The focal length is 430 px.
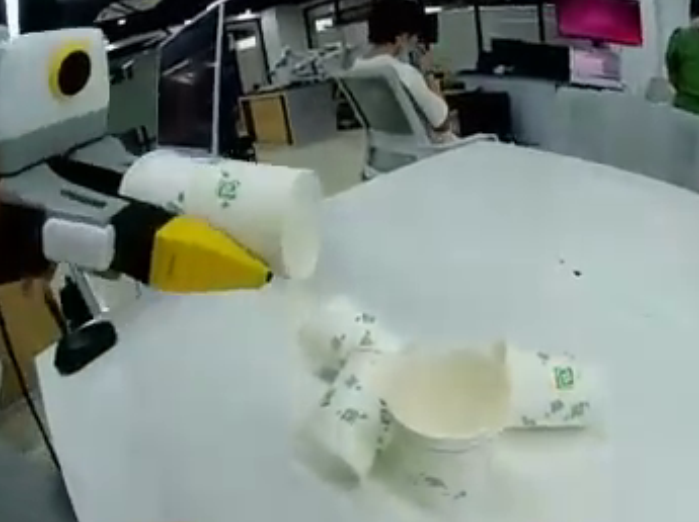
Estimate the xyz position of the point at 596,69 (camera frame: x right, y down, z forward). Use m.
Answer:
(1.568, -1.311, 2.231)

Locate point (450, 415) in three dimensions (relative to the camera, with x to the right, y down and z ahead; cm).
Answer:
(5.8, 8.7, 22.6)

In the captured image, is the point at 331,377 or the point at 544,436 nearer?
the point at 544,436

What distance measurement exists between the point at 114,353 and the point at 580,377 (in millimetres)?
524

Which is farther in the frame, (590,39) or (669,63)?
(590,39)

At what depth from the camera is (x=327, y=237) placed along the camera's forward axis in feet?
2.254

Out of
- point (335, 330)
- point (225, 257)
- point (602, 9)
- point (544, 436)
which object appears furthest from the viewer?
point (602, 9)

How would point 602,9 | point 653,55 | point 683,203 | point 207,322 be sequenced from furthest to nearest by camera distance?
point 653,55, point 602,9, point 683,203, point 207,322

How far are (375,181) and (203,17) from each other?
0.510 m

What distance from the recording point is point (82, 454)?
33.2 cm

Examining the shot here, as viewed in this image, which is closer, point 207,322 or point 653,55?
point 207,322

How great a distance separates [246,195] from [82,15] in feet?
18.810

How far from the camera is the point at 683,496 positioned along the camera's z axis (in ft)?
0.694

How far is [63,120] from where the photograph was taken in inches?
6.46

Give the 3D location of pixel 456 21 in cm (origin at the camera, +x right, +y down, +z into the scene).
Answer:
(130.6, -306.8, 462.7)

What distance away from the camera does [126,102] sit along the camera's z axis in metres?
4.943

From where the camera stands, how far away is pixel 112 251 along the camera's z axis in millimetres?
158

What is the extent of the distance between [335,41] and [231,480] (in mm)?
6184

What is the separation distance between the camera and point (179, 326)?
1.689 feet

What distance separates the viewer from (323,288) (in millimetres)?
549

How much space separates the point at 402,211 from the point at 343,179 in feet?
8.969

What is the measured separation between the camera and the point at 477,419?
0.219 metres

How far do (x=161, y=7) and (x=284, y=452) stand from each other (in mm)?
6072
